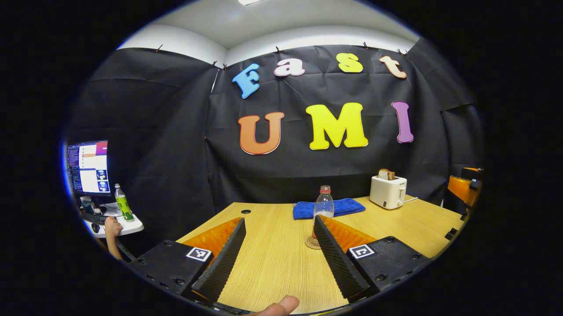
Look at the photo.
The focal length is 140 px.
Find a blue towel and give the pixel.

<348, 206>

